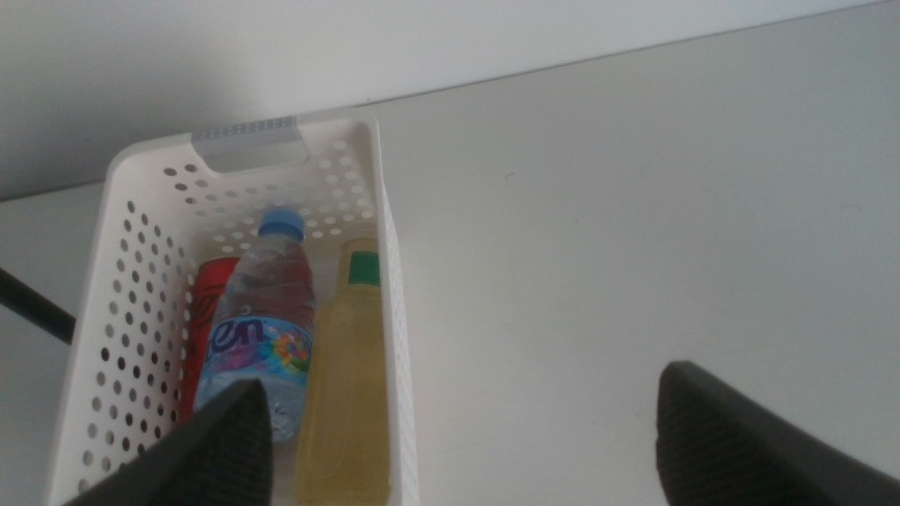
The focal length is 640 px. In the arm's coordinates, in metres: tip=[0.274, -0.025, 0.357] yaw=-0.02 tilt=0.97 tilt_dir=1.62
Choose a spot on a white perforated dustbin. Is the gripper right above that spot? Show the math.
White perforated dustbin: at (395, 323)
Spot straight below the gripper: below the picture
Gap right in the picture ≈ -0.060 m
Gap up in the picture ≈ 0.127 m
Picture right, in the arm's axes = (cos(yaw), sin(yaw)) = (cos(-0.02), sin(-0.02)) = (1.000, -0.020)
Picture up, in the arm's axes = (-sin(yaw), cos(yaw)) = (0.020, 1.000)
Move = gap right × picture right + gap up × picture up = -0.060 × (1.000, -0.020) + 0.127 × (0.020, 1.000) = (-0.057, 0.128) m
New position = tip + move = (0.274, -0.025) + (-0.057, 0.128) = (0.217, 0.103) m
Length of the move = √((-0.057)² + 0.128²) = 0.140 m
Lined up (within 0.02 m)? 0.140 ≥ 0.02, so no
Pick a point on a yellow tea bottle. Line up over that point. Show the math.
Yellow tea bottle: at (349, 394)
Spot straight below the gripper: below the picture
Gap right in the picture ≈ -0.097 m
Gap up in the picture ≈ 0.105 m
Picture right, in the arm's axes = (cos(yaw), sin(yaw)) = (cos(-0.02), sin(-0.02)) = (1.000, -0.020)
Picture up, in the arm's axes = (-sin(yaw), cos(yaw)) = (0.020, 1.000)
Move = gap right × picture right + gap up × picture up = -0.097 × (1.000, -0.020) + 0.105 × (0.020, 1.000) = (-0.095, 0.107) m
New position = tip + move = (0.274, -0.025) + (-0.095, 0.107) = (0.179, 0.082) m
Length of the move = √((-0.095)² + 0.107²) = 0.143 m
Lined up before the move (within 0.02 m)? 0.143 ≥ 0.02, so no
